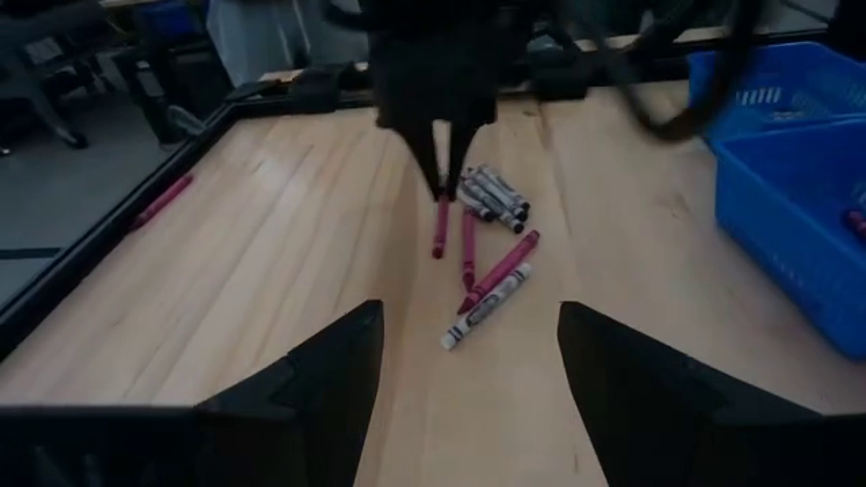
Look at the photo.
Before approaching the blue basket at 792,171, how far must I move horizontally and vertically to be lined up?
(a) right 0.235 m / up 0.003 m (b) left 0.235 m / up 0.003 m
(a)
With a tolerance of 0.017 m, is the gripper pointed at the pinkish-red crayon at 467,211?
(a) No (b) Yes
(a)
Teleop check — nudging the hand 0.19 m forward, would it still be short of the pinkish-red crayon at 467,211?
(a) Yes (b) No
(a)
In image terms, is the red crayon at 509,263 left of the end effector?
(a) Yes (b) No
(b)
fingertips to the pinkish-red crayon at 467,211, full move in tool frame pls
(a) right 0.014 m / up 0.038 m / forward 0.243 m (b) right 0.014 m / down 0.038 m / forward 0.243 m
(b)
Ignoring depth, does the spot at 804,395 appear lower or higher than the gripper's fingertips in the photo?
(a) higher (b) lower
(b)
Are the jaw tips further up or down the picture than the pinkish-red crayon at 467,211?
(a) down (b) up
(a)
